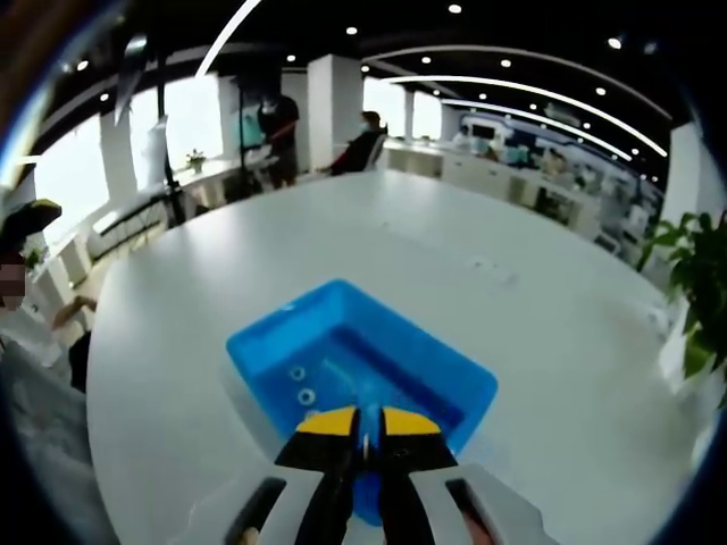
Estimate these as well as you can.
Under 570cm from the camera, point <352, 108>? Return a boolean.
true
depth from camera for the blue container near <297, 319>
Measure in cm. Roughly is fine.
21
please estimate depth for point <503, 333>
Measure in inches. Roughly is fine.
10
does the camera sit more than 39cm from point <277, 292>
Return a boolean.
false
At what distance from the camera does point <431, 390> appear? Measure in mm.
187
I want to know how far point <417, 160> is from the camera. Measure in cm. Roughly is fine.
301
